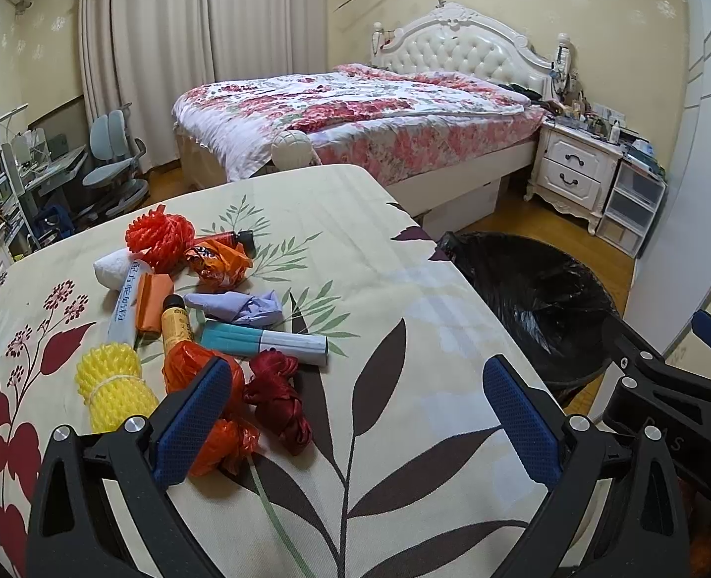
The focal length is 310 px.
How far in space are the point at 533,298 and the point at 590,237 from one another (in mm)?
1538

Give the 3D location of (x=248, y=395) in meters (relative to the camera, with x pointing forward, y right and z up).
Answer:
(0.153, -0.058, -0.059)

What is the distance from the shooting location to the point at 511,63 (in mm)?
1532

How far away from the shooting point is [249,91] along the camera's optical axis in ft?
4.763

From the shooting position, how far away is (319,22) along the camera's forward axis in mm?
2297

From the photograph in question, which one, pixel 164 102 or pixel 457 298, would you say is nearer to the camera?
pixel 457 298

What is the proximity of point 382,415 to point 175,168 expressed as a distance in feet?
9.855

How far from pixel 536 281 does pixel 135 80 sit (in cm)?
300.3

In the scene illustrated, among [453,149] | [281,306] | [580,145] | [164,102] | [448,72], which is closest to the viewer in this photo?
[281,306]

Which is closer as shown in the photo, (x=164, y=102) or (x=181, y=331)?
(x=181, y=331)

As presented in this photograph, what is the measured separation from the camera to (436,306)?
0.236 m

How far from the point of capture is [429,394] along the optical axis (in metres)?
0.180

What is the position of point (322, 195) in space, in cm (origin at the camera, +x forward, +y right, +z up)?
(37.2, -4.1, 11.8)

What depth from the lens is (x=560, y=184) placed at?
146.2cm

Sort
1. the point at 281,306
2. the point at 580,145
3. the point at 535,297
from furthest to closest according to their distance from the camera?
1. the point at 580,145
2. the point at 535,297
3. the point at 281,306

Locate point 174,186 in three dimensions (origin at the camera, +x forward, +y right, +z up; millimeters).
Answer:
(2040, -1451, 799)

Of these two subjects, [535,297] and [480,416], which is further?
[535,297]

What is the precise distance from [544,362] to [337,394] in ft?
1.075

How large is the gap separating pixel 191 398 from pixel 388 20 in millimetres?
3331

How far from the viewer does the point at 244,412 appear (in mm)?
164

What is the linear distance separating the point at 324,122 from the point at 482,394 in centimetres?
72.5

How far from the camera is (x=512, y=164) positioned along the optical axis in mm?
1407

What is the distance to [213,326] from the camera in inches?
8.01
